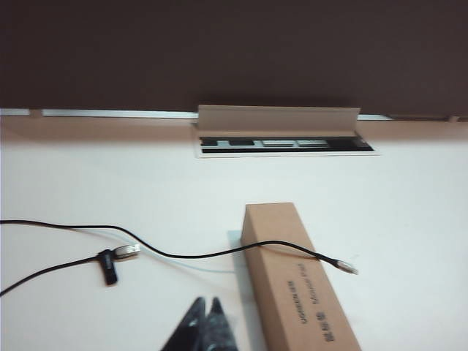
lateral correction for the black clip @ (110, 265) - left
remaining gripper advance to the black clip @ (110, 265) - 231 mm
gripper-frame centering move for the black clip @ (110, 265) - left 148 mm, down 207 mm
